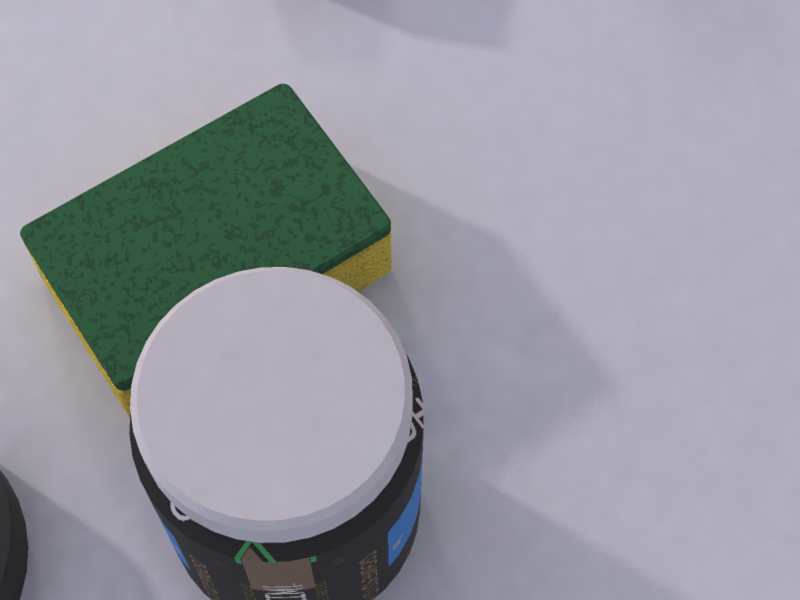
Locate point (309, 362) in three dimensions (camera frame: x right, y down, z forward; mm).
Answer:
(-23, 16, 390)

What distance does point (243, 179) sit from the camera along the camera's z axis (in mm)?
491

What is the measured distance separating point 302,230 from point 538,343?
89 mm

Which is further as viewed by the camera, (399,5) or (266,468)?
(399,5)

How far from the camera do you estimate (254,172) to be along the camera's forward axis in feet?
1.615

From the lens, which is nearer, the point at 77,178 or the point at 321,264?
the point at 321,264

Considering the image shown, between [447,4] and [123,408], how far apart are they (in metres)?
0.195

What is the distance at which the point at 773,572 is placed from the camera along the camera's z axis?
472 millimetres

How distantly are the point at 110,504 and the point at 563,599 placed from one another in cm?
14.7

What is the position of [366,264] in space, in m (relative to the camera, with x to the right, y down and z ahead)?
(-0.011, -0.012, 0.497)

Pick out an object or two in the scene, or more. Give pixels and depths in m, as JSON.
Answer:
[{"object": "jar", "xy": [280, 438], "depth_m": 0.381}]

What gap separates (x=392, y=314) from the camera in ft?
1.672

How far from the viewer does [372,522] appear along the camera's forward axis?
1.286 feet

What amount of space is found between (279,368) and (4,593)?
0.426 feet

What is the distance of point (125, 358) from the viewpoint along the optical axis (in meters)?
0.465

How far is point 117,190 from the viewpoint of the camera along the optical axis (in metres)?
0.489

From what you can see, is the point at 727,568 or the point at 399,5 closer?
the point at 727,568

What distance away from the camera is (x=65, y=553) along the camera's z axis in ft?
1.558
